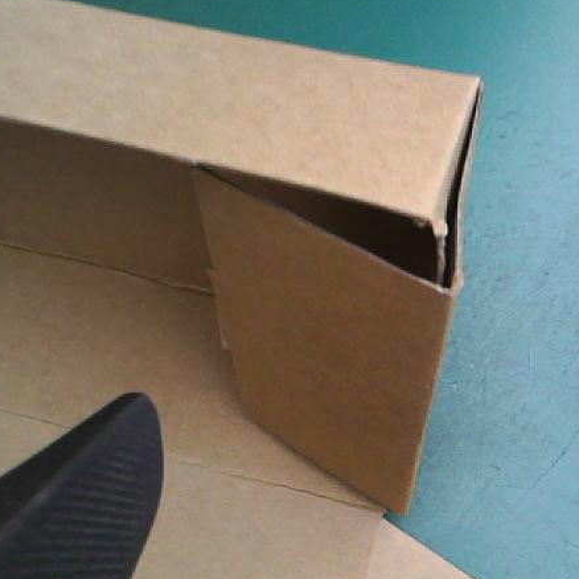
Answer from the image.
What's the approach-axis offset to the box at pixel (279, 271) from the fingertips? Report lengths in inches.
4.2
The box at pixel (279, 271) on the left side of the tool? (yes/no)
Yes.
